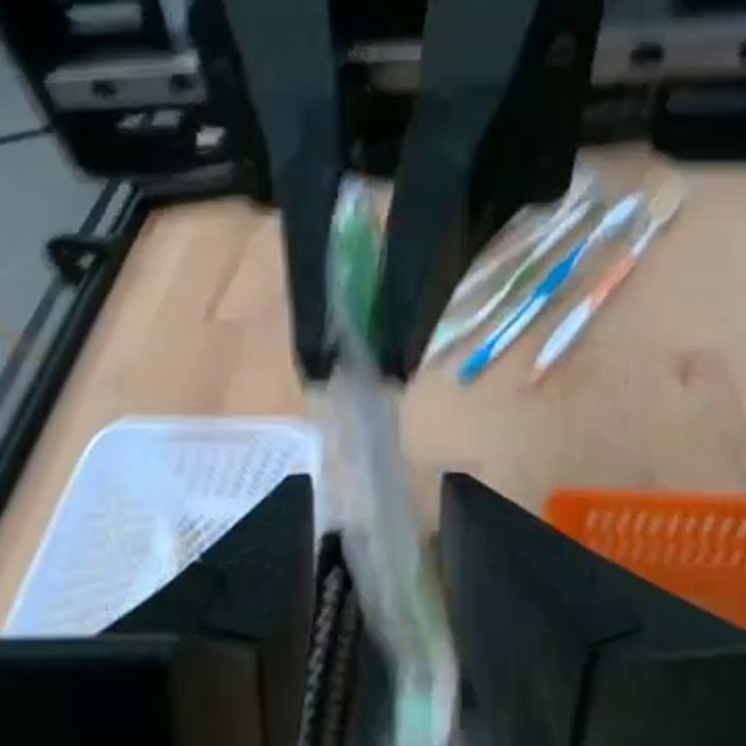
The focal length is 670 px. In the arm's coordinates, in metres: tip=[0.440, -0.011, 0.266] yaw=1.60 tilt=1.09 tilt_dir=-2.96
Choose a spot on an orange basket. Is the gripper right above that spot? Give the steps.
Orange basket: pixel (734, 550)
Going straight down, the gripper lands: below the picture
Error right in the picture ~ 0.125 m
Error up in the picture ~ 0.086 m
Picture right, in the arm's axes = (cos(yaw), sin(yaw)) = (cos(1.60), sin(1.60)) = (-0.029, 1.000)
Picture up, in the arm's axes = (-sin(yaw), cos(yaw)) = (-1.000, -0.029)
Move = error right * picture right + error up * picture up = 0.125 * (-0.029, 1.000) + 0.086 * (-1.000, -0.029) = (-0.090, 0.123) m
Target = tip + move = (0.440, -0.011) + (-0.090, 0.123) = (0.350, 0.112) m
Length of the move = sqrt((-0.090)**2 + 0.123**2) = 0.152 m
Lined up (within 0.02 m)? 0.152 >= 0.02, so no
